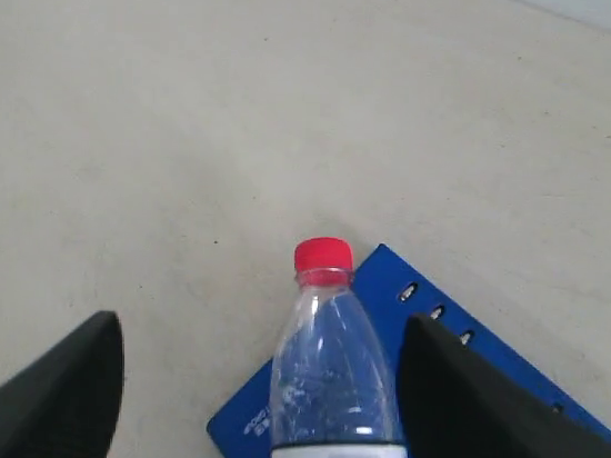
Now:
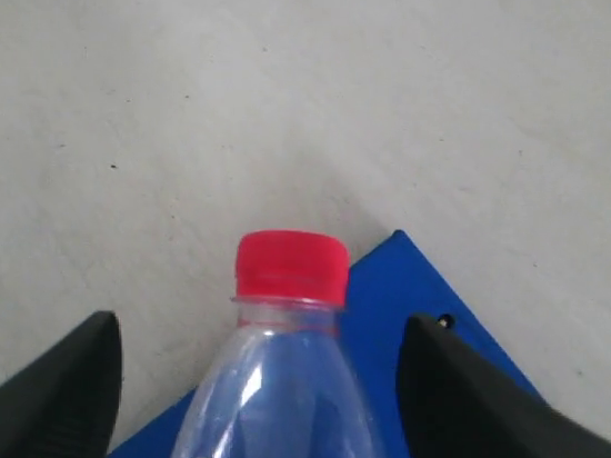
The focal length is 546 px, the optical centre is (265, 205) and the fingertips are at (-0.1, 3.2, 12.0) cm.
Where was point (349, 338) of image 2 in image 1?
[361, 297]
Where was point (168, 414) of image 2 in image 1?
[261, 370]
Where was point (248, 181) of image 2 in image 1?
[293, 235]
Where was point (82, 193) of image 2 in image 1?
[199, 260]
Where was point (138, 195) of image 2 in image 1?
[232, 255]
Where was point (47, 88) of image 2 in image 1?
[171, 206]
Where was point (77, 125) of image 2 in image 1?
[191, 223]
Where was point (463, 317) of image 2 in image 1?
[424, 283]
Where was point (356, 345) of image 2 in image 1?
[366, 306]
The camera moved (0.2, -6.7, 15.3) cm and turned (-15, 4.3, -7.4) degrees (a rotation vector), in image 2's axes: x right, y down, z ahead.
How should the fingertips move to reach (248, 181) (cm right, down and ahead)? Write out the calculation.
In image 1: (293, 235)
Lens distortion: small
Without the rotation = (293, 235) rotated by (15, -4.3, 7.4) degrees = (257, 92)
Parallax in y = 92 - 181 = -89 px
Pixels from centre = 92 - 205 = -113 px
Depth = (focal length * move down - pixels from centre * move ahead) / parallax = (546 * (-6.7) - (-113) * 15.3) / (-89) = (-3658.2 - (-1728.9)) / (-89) = -1929.3 / (-89) = 21.7 cm
Right of the camera = (x - centre x) * depth / focal length = (248 - 265) * 21.7 / 546 = -0.7 cm
Down from the camera = (y - centre y) * depth / focal length = (181 - 205) * 21.7 / 546 = -1.0 cm
From the fingertips = (right, down, depth) - fingertips = (-0.7, -1.0, 21.7) - (-0.1, 3.2, 12.0) = (-0.6, -4.2, 9.7) cm
Would the fingertips close on that exact spot? no
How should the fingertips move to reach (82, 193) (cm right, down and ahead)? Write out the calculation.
In image 1: (199, 260)
Lens distortion: small
Without the rotation = (199, 260) rotated by (15, -4.3, 7.4) degrees = (159, 104)
Parallax in y = 104 - 193 = -89 px
Pixels from centre = 104 - 205 = -101 px
Depth = (focal length * move down - pixels from centre * move ahead) / parallax = (546 * (-6.7) - (-101) * 15.3) / (-89) = (-3658.2 - (-1545.3)) / (-89) = -2112.9 / (-89) = 23.7 cm
Right of the camera = (x - centre x) * depth / focal length = (82 - 265) * 23.7 / 546 = -7.9 cm
Down from the camera = (y - centre y) * depth / focal length = (193 - 205) * 23.7 / 546 = -0.5 cm
From the fingertips = (right, down, depth) - fingertips = (-7.9, -0.5, 23.7) - (-0.1, 3.2, 12.0) = (-7.8, -3.7, 11.7) cm
Would the fingertips close on that exact spot? no
